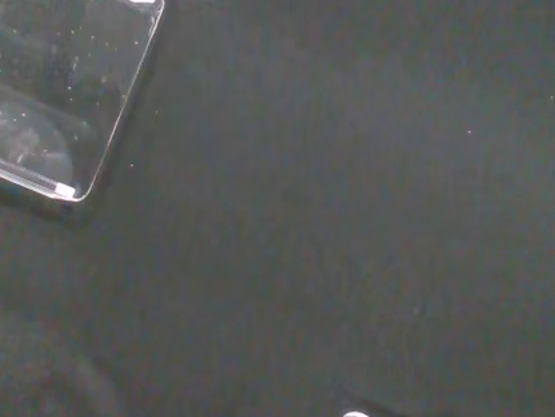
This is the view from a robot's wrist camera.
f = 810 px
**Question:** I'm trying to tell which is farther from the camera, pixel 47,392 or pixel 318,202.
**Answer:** Pixel 318,202, I'd say.

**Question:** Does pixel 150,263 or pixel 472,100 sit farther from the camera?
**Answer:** I'd go with pixel 472,100.

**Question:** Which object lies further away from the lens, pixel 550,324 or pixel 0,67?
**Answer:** Pixel 550,324, I'd say.

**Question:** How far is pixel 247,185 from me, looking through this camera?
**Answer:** Pixel 247,185 sits about 341 mm away.

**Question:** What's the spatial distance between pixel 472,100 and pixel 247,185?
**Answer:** About 120 mm, straight-line.

